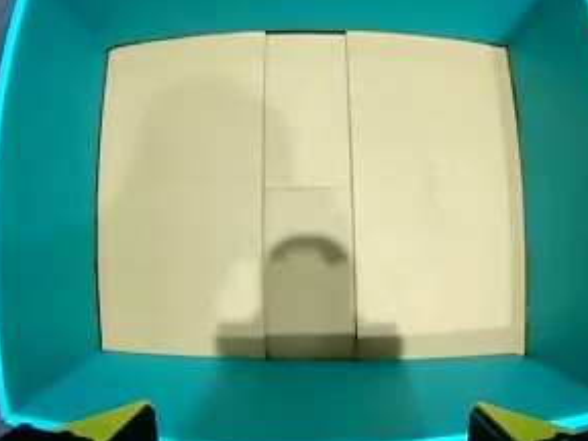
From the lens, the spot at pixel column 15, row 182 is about 0.230 m away.
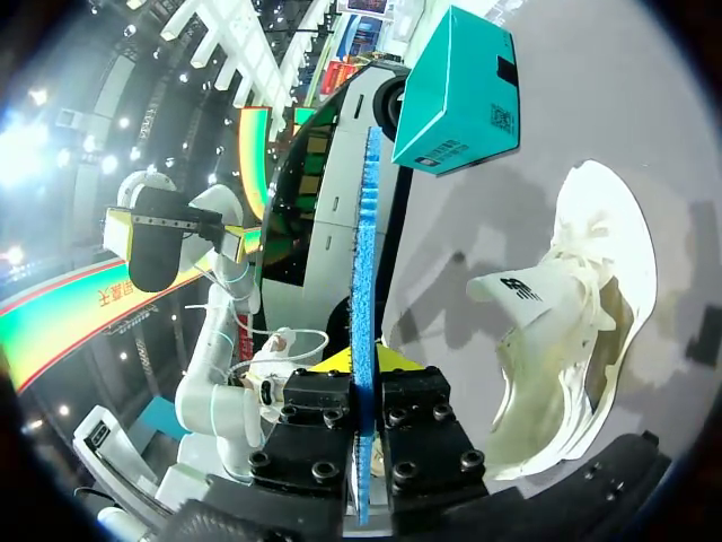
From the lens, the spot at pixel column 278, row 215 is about 2.545 m away.
